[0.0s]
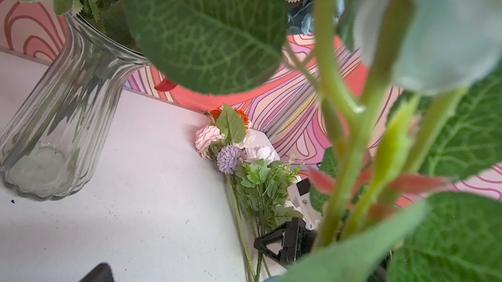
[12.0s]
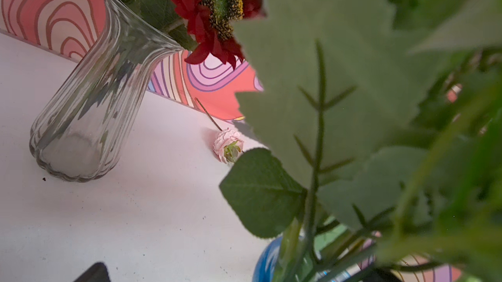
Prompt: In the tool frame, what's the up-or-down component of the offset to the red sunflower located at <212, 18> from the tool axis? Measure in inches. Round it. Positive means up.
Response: 3

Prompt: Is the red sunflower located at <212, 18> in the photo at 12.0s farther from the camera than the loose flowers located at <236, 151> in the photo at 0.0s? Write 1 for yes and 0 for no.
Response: 0

